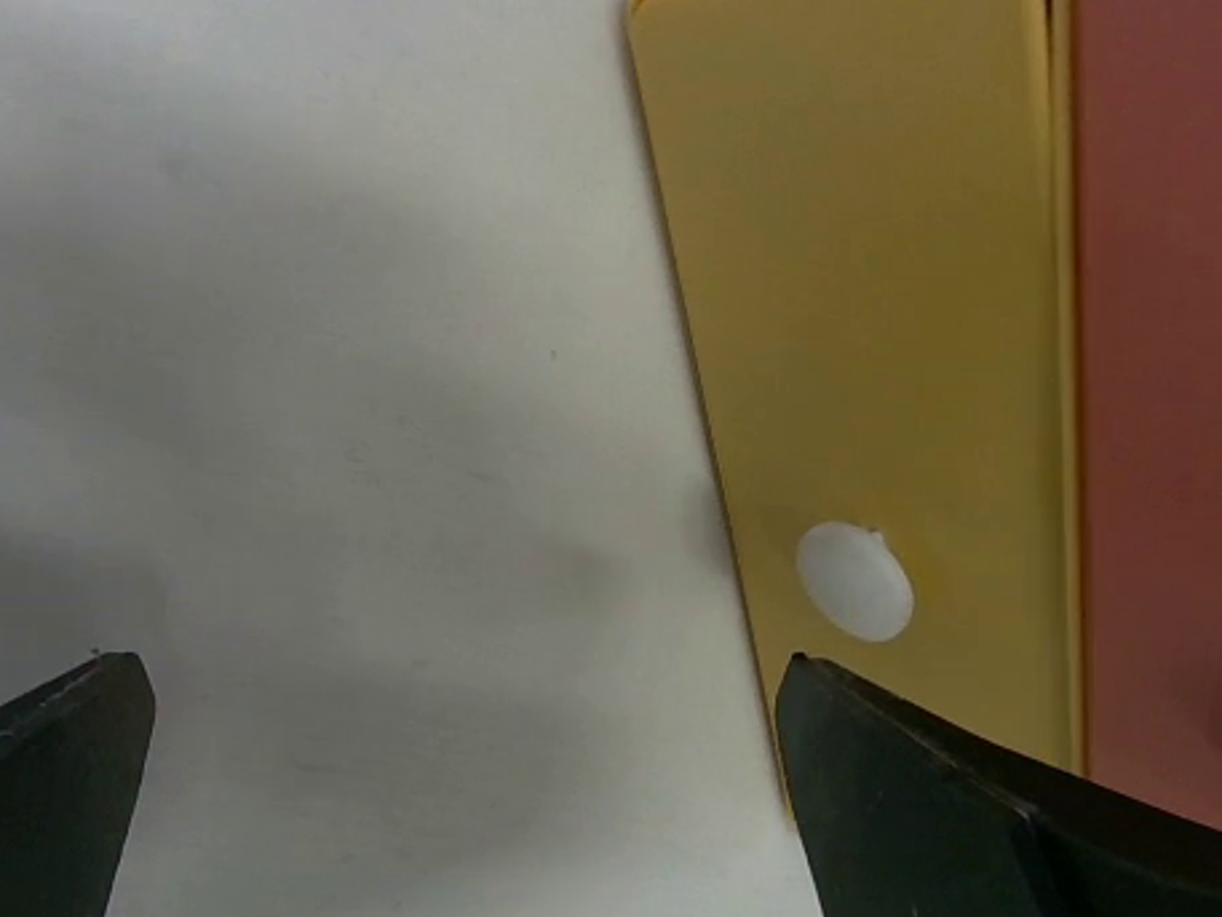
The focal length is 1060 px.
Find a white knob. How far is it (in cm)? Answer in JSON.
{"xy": [854, 578], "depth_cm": 16.5}
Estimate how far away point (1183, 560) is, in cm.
11.9
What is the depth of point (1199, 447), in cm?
11.2
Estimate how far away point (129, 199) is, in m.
0.138
